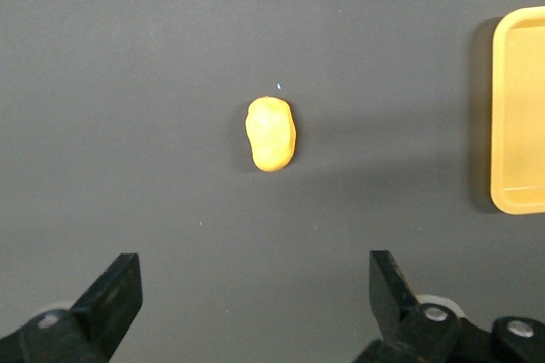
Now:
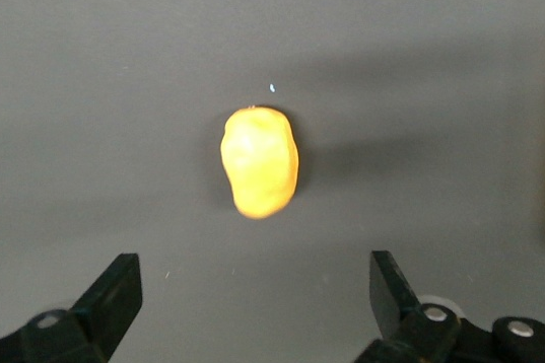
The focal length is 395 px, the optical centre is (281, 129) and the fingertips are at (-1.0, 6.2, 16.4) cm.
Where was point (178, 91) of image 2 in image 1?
[216, 87]
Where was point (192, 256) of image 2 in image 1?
[219, 205]
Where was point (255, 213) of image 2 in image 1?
[267, 167]
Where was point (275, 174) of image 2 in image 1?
[281, 139]
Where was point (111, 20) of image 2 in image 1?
[175, 41]
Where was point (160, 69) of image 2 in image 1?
[205, 73]
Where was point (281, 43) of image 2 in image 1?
[285, 56]
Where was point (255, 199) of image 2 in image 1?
[267, 156]
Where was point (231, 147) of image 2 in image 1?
[252, 121]
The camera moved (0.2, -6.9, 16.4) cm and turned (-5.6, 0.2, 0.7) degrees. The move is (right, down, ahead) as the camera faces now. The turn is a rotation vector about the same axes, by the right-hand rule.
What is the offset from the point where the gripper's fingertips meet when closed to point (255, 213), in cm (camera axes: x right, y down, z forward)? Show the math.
Match in image 1: (267, 167)
Lens distortion: small
Without the rotation = (267, 167) rotated by (5.6, -0.2, -0.7) degrees = (266, 128)
Shift in y = 128 - 213 = -85 px
Pixels from centre = 128 - 129 = -1 px
Depth = (focal length * move down - pixels from centre * move ahead) / shift = (395 * (-6.9) - (-1) * 16.4) / (-85) = (-2725.5 - (-16.4)) / (-85) = -2709.1 / (-85) = 31.9 cm
Right of the camera = (x - centre x) * depth / focal length = (255 - 281) * 31.9 / 395 = -2.1 cm
Down from the camera = (y - centre y) * depth / focal length = (213 - 129) * 31.9 / 395 = 6.8 cm
Offset = (right, down, depth) - fingertips = (-2.1, 6.8, 31.9) - (-1.0, 6.2, 16.4) = (-1.1, 0.6, 15.5) cm
Between the fingers? no
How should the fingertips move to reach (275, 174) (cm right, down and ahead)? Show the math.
Match in image 1: (281, 139)
Lens distortion: small
Without the rotation = (281, 139) rotated by (5.6, -0.2, -0.7) degrees = (280, 100)
Shift in y = 100 - 174 = -74 px
Pixels from centre = 100 - 129 = -29 px
Depth = (focal length * move down - pixels from centre * move ahead) / shift = (395 * (-6.9) - (-29) * 16.4) / (-74) = (-2725.5 - (-475.6)) / (-74) = -2249.9 / (-74) = 30.4 cm
Right of the camera = (x - centre x) * depth / focal length = (275 - 281) * 30.4 / 395 = -0.5 cm
Down from the camera = (y - centre y) * depth / focal length = (174 - 129) * 30.4 / 395 = 3.5 cm
Offset = (right, down, depth) - fingertips = (-0.5, 3.5, 30.4) - (-1.0, 6.2, 16.4) = (0.5, -2.7, 14.0) cm
Between the fingers? no
